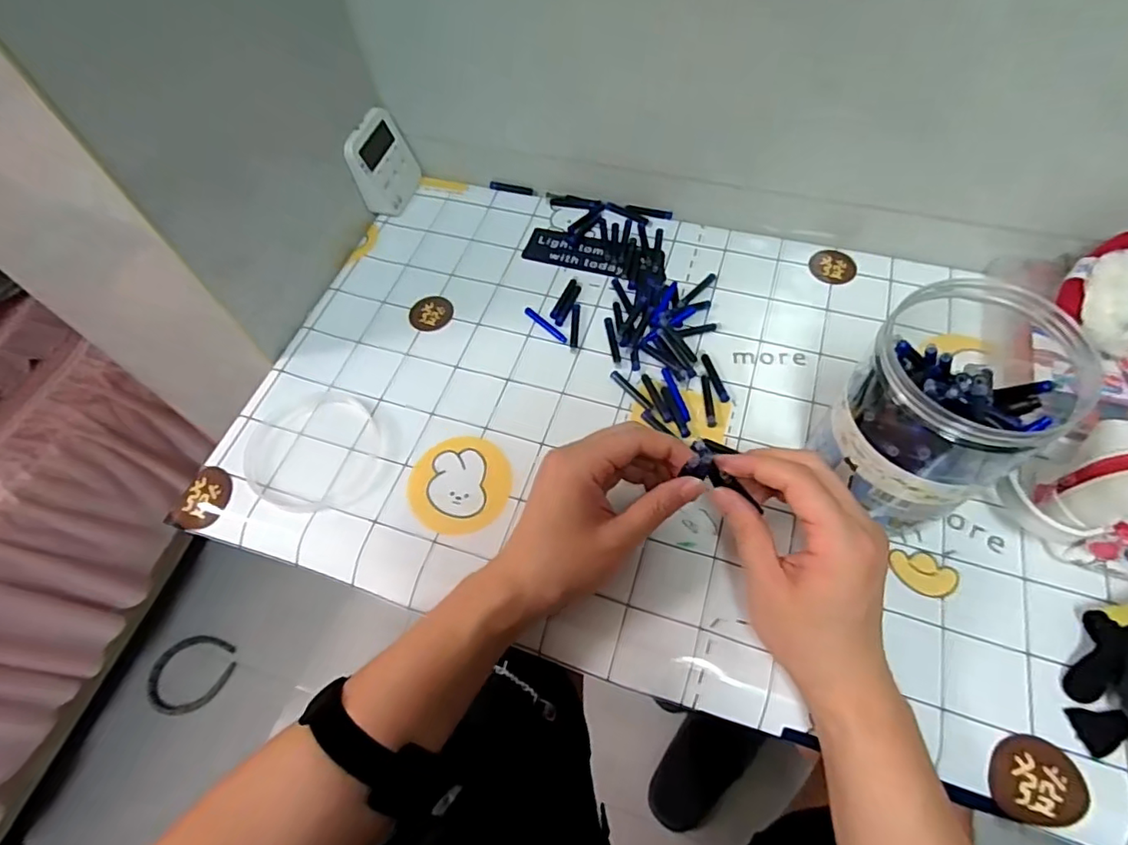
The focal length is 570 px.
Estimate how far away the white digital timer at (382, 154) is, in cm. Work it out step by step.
Edges: (360, 122), (404, 209)
Physical size ≈ 9.8 cm
Size in the image = √((404 − 360)² + (209 − 122)²) = 97 px
Distance from the camera = focal length × physical size ÷ size in the image = 570 × 9.8 ÷ 97 = 57.6 cm
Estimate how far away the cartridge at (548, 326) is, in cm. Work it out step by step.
Edges: (524, 308), (567, 342)
Physical size ≈ 4.7 cm
Size in the image = √((567 − 524)² + (342 − 308)²) = 55 px
Distance from the camera = focal length × physical size ÷ size in the image = 570 × 4.7 ÷ 55 = 48.7 cm
